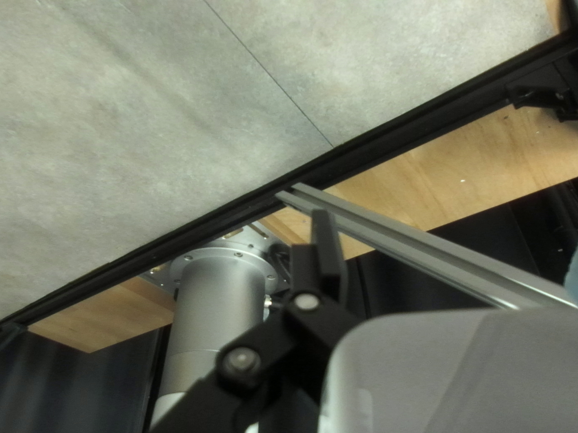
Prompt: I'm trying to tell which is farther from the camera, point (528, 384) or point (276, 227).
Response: Point (276, 227)

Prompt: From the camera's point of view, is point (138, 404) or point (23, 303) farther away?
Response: Point (138, 404)

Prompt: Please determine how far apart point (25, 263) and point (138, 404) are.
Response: 41.7 cm

